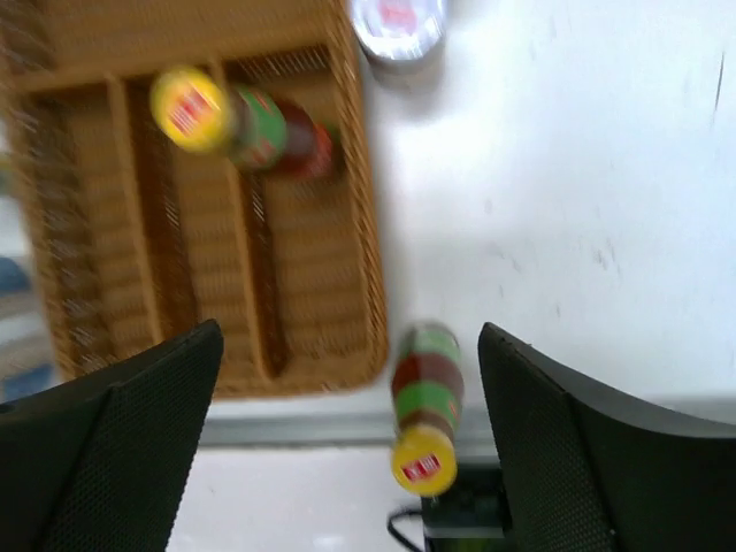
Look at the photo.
> Is the jar lid @ 397,31 positioned to the left or right of the gripper in this frame?
Right.
> Give me the fingertip distance to the wicker tray @ 156,240. Measure in cm.
29.4 cm.
> How far past the fingertips, in the pointing direction, is the jar lid @ 397,31, in cm?
21.6 cm.
